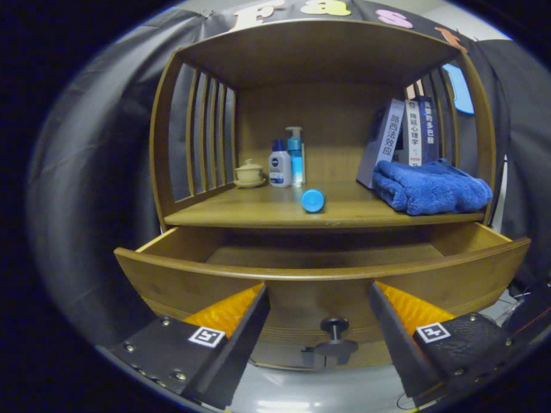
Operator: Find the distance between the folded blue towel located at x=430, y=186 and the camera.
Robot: 7.4 inches
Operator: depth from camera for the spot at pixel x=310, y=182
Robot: 21.7 inches
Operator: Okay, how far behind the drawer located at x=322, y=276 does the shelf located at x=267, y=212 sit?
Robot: 6.1 inches
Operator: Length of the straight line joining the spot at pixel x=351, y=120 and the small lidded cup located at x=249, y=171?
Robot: 13.3 inches
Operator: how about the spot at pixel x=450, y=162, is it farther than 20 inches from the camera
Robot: no
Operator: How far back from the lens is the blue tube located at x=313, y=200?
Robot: 10.0 inches
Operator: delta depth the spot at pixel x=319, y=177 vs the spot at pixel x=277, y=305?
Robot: 16.4 inches
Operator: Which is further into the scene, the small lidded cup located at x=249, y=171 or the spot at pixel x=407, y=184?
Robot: the small lidded cup located at x=249, y=171
